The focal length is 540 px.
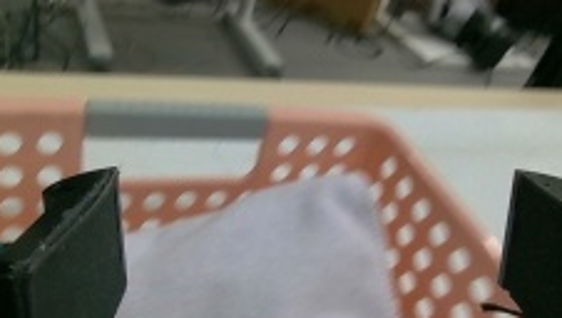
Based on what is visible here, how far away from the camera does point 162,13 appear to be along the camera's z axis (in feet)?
6.877

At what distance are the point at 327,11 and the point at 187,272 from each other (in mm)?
2321

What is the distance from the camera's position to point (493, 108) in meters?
0.577

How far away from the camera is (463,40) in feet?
8.314

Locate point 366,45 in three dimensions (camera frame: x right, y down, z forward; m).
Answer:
(0.369, -0.490, 2.377)

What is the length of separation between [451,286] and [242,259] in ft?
0.306

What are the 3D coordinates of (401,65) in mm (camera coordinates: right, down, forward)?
(500, -388, 2287)

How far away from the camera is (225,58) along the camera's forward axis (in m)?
1.919

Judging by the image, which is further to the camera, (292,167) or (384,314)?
(292,167)

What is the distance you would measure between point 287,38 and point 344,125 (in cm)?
199.5

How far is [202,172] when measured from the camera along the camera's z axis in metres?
0.345

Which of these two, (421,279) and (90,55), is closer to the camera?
(421,279)

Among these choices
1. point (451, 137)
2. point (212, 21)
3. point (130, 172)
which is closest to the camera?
point (130, 172)

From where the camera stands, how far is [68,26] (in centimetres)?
178.1

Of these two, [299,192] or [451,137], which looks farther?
[451,137]

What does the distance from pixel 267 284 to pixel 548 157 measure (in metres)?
0.343

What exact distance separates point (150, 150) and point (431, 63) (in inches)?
86.73

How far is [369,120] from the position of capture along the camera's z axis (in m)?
0.269

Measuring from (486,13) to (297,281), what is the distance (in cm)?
257.3

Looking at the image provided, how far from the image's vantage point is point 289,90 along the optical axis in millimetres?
483

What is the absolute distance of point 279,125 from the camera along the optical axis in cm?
25.1

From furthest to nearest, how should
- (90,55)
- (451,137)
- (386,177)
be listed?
(90,55), (451,137), (386,177)

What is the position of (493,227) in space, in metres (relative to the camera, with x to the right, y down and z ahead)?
(0.145, 0.047, 0.373)
